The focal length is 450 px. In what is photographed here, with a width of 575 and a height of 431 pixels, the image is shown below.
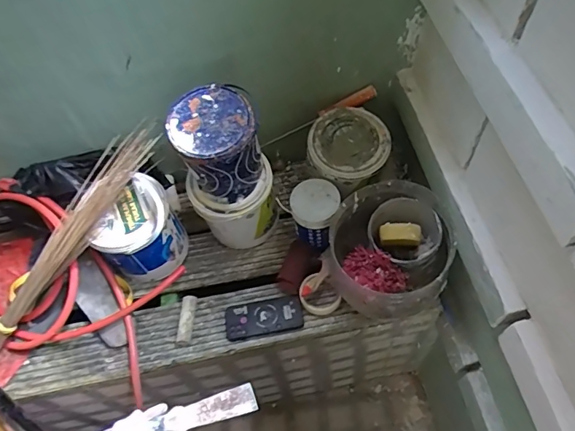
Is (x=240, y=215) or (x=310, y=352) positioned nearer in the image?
(x=240, y=215)

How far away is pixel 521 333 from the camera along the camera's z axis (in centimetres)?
69.1

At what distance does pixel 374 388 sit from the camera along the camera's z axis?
4.609ft

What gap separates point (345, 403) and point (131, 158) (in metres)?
0.968

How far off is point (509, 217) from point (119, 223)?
71.8 cm

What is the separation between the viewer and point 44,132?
3.229 feet

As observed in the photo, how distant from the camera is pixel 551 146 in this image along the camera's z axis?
20.45 inches

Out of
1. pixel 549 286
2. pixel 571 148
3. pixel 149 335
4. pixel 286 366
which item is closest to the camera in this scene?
pixel 571 148

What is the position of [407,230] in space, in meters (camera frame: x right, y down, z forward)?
(0.235, 0.029, 0.878)

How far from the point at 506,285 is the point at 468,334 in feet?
0.867

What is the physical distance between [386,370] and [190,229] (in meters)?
0.721

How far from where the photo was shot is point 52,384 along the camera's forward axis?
95.2 cm

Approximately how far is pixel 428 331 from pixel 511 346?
39.8cm

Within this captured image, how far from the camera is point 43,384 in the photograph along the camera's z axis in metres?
0.951

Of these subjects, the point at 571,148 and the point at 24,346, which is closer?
the point at 571,148

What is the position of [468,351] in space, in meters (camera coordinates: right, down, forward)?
(0.383, 0.287, 0.938)

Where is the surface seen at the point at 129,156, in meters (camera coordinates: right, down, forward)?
(-0.299, -0.111, 0.884)

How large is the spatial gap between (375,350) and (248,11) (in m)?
0.853

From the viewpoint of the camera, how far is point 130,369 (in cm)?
96.1

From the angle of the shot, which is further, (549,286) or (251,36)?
(251,36)

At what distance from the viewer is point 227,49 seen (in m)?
0.977

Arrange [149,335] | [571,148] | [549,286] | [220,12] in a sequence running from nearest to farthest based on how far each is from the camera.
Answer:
[571,148], [549,286], [220,12], [149,335]

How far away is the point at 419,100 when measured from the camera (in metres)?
0.992
